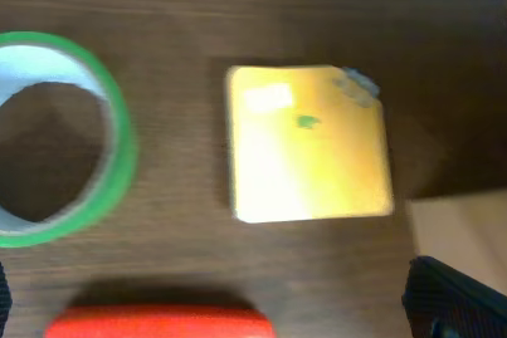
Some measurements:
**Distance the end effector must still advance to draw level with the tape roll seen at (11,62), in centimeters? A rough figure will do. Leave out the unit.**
11

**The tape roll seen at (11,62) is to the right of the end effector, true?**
No.

